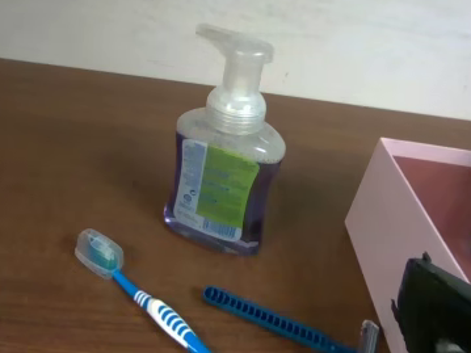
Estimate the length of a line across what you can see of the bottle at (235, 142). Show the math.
True size ≈ 7.6 cm
Edge pixels: (177, 130), (283, 152)
Size in pixels = √((283 - 177)² + (152 - 130)²) = 108 px
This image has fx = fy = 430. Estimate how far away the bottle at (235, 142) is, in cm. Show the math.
Depth = focal length × true size / size in pixels = 430 × 7.6 / 108 = 30.3 cm
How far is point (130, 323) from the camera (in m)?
0.27
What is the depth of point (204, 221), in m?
0.33
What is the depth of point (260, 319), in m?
0.28
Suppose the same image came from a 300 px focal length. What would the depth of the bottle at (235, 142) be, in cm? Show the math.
Depth = focal length × true size / size in pixels = 300 × 7.6 / 108 = 21.1 cm
